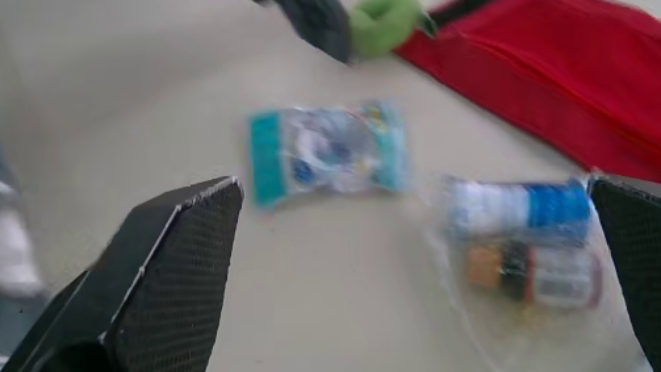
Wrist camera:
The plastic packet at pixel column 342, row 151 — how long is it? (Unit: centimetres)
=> 9.4 cm
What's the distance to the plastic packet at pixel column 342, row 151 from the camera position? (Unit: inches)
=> 12.4 in
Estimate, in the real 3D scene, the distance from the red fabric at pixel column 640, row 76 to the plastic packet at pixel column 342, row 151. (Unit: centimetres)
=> 23.3 cm
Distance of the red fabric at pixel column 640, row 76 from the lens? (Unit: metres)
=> 0.371 m
